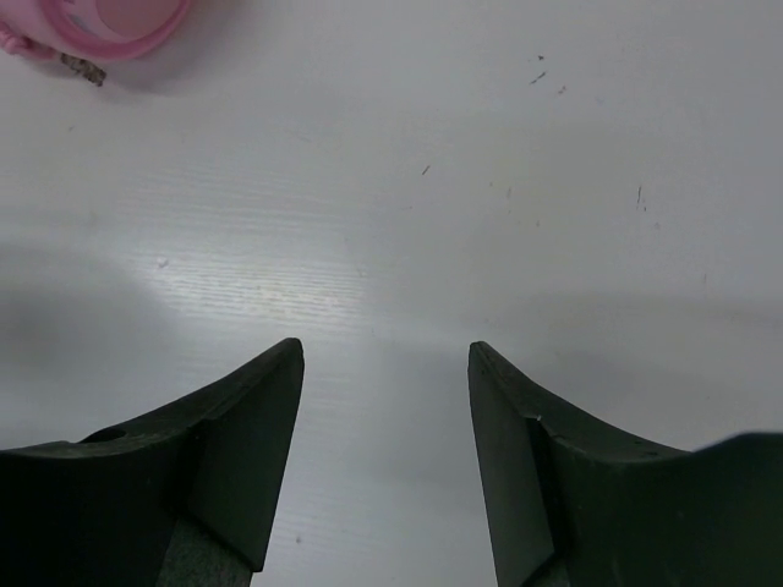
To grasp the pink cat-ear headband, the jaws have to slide left.
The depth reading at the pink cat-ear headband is 0.217 meters.
